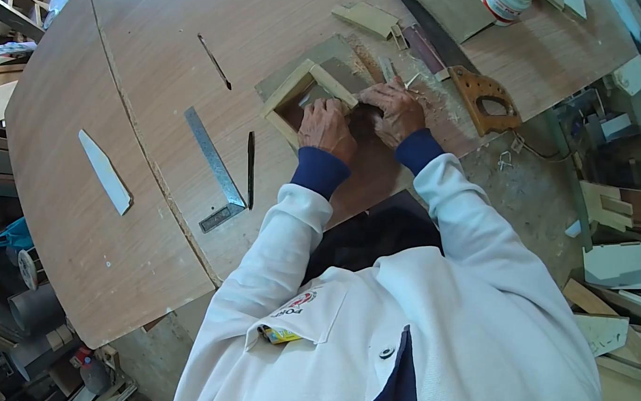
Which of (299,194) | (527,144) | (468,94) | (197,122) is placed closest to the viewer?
(299,194)

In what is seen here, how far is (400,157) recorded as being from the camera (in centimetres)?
41.3

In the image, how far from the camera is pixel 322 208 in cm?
36.8

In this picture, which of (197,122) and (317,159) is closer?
(317,159)

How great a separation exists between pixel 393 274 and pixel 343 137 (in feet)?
0.63

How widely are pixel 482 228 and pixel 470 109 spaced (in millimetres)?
238

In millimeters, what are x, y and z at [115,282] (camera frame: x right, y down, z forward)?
(-588, 226, 652)

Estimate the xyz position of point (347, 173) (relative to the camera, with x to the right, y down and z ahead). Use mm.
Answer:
(36, -36, 386)

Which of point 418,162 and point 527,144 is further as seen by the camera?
point 527,144

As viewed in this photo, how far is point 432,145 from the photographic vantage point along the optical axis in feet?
1.29

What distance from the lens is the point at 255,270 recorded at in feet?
1.11

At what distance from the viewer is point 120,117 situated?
0.59 metres

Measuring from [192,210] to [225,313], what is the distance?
336mm

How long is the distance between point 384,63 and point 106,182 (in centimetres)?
72.1

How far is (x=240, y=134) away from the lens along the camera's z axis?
54.7 cm

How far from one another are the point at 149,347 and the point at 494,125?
2.26m

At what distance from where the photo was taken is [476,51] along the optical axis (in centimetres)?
46.0

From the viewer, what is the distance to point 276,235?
0.36 meters

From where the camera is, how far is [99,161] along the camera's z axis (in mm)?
607

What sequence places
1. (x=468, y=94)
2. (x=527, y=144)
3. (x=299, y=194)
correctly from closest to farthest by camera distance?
1. (x=299, y=194)
2. (x=468, y=94)
3. (x=527, y=144)

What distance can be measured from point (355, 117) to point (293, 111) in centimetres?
10.9

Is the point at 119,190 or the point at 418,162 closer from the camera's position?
the point at 418,162

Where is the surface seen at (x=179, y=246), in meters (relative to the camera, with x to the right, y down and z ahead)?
(-0.325, 0.103, 0.606)
